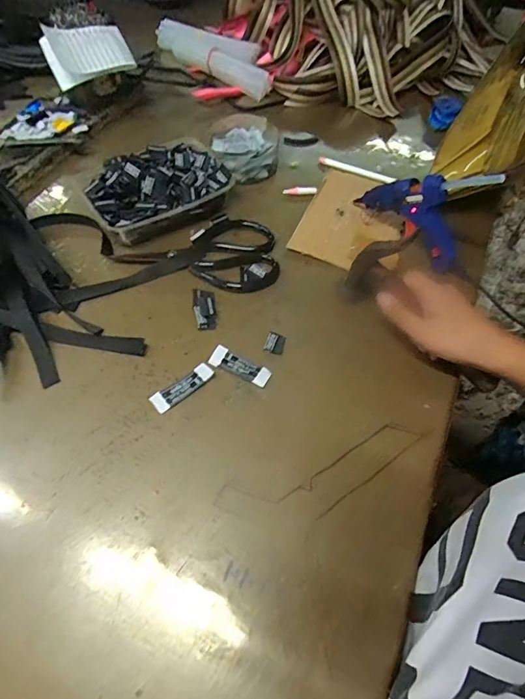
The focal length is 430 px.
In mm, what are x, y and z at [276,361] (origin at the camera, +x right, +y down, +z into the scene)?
(14, 12, 437)

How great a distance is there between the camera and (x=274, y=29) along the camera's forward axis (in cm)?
72.0

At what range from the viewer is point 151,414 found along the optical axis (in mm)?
397

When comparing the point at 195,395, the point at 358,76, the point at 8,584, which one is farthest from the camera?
the point at 358,76

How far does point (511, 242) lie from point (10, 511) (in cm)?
66.4

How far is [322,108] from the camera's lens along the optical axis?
0.68 meters

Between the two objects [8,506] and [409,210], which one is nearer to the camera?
[8,506]

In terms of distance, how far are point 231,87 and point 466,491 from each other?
27.10 inches

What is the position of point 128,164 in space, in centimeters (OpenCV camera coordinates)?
(-15.9, -22.1, 51.0)

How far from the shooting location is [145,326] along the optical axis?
451 mm

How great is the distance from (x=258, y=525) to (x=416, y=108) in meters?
0.67

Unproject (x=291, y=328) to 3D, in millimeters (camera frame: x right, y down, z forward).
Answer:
(31, -23, 461)

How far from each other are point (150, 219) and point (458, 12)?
70.7cm

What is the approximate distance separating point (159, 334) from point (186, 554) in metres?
0.21

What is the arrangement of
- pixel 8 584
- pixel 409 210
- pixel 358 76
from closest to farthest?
pixel 8 584 → pixel 409 210 → pixel 358 76

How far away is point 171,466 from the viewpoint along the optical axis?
1.219 ft

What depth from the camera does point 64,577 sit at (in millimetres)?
323

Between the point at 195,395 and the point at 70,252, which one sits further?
the point at 70,252

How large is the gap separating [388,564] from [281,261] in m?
0.33

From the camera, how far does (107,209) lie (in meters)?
0.48

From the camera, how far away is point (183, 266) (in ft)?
1.60

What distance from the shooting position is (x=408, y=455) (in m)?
0.38

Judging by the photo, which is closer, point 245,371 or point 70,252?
point 245,371
